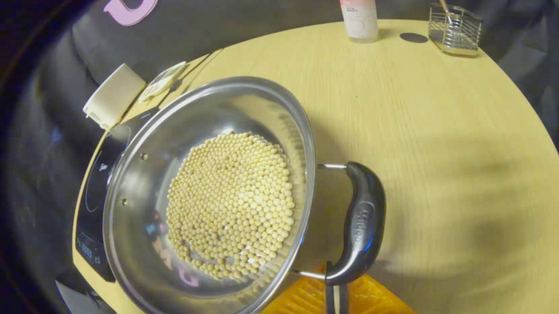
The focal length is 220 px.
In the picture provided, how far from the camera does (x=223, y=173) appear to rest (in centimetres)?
24.6

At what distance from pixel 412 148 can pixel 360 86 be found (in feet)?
0.434

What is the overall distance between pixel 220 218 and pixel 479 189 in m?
0.266

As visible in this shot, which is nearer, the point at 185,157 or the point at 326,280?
the point at 326,280

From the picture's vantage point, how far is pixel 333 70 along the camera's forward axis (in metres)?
0.311

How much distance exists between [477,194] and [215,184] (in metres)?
0.278

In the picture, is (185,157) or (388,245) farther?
(185,157)

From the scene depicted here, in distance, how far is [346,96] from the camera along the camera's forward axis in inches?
10.42

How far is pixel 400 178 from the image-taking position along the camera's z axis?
0.176 meters

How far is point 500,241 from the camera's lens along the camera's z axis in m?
0.098

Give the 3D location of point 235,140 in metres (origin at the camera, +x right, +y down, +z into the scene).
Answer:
(-0.055, -0.024, 0.262)

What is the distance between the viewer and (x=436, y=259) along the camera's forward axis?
12.2 centimetres

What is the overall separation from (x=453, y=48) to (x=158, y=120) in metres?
0.477

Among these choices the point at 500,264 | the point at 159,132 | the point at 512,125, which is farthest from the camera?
the point at 159,132

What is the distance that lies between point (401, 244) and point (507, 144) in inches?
7.37

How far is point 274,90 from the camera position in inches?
7.62

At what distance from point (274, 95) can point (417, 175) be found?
159 millimetres

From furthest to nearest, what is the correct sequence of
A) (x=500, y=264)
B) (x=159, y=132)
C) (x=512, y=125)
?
(x=159, y=132)
(x=512, y=125)
(x=500, y=264)

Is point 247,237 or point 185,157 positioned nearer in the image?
point 247,237

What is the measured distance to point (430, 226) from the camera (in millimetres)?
140

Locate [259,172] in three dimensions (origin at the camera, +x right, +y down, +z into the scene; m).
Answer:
(-0.021, 0.018, 0.225)

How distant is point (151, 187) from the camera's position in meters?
0.270

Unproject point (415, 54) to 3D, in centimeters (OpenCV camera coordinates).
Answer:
(21.3, -21.1, 27.7)
